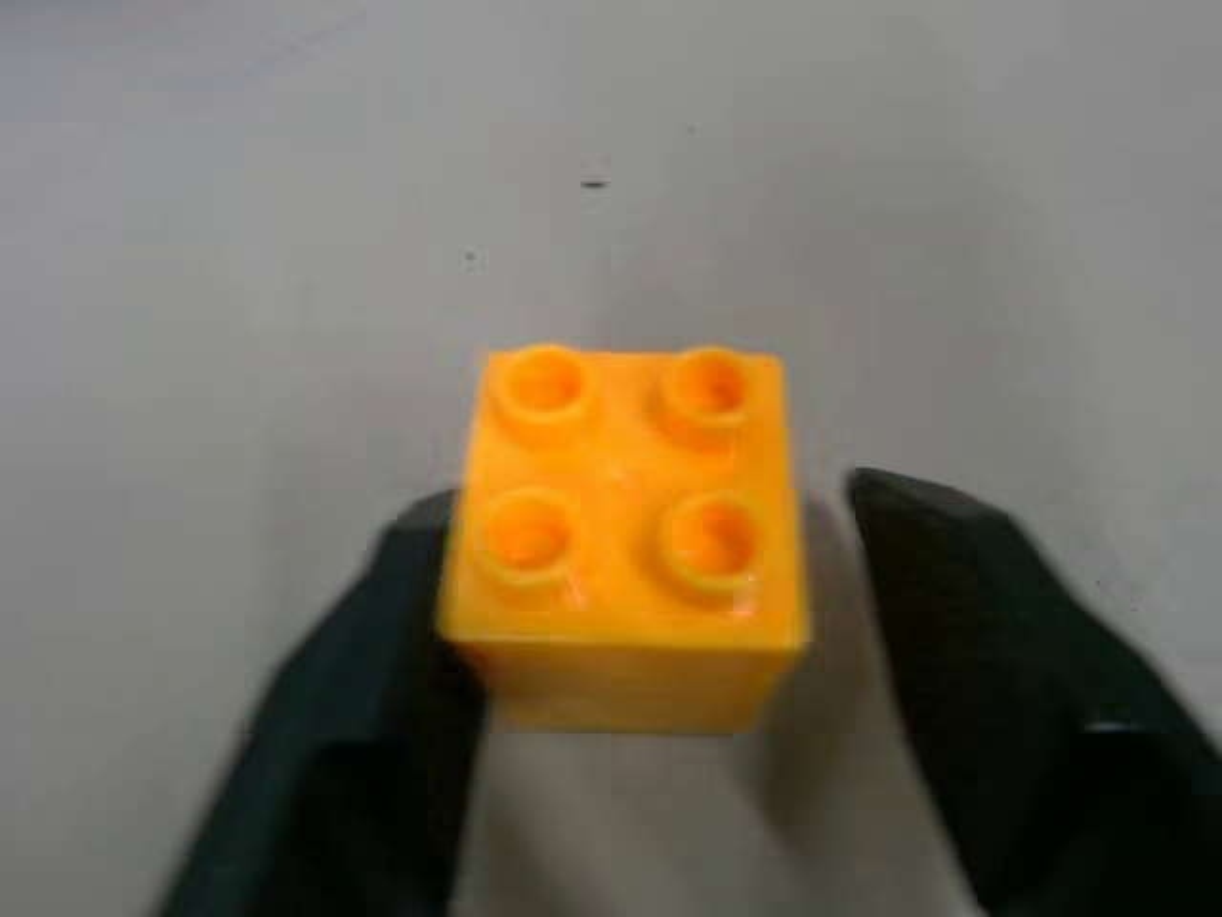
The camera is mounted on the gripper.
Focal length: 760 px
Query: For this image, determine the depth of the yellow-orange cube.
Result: ~7.0 centimetres
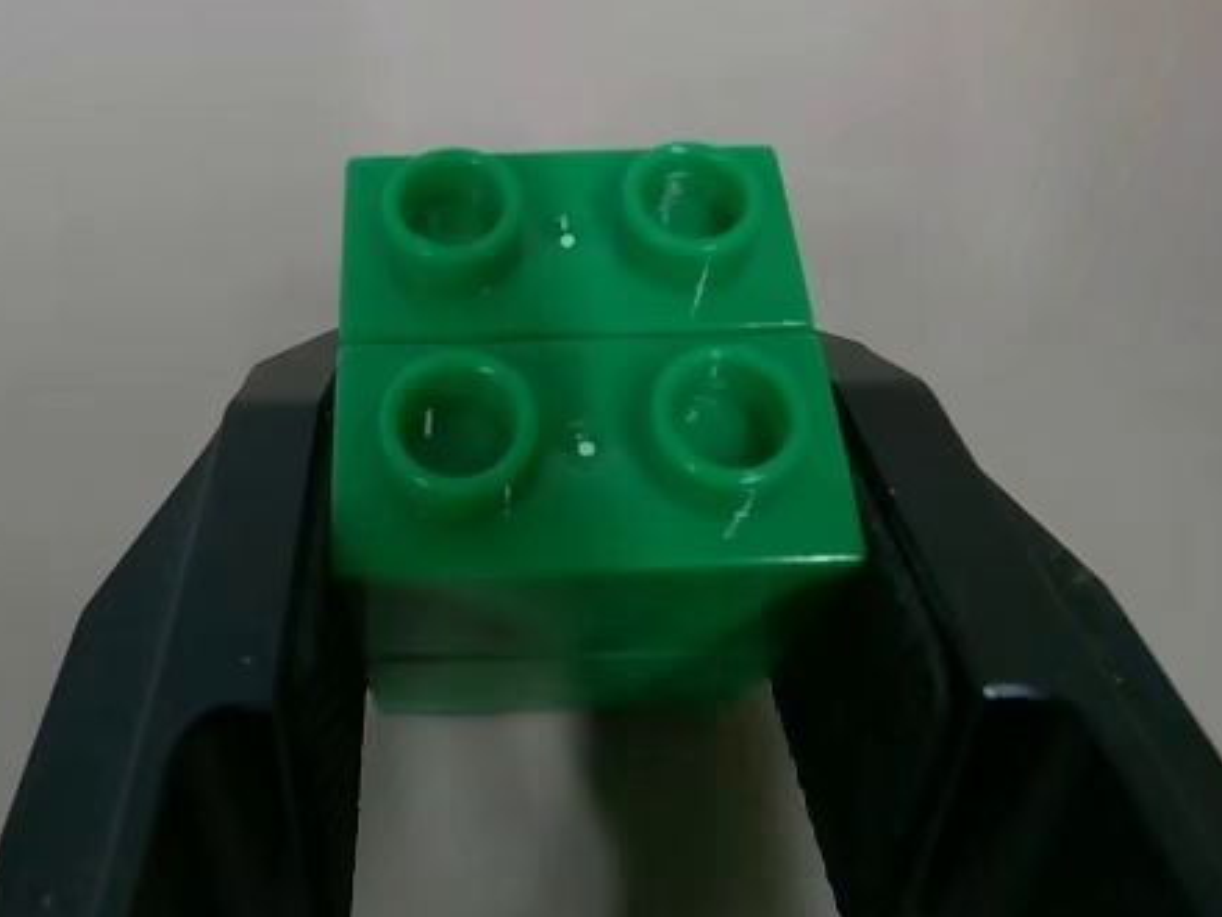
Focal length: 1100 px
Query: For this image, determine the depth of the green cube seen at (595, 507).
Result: ~6.8 centimetres
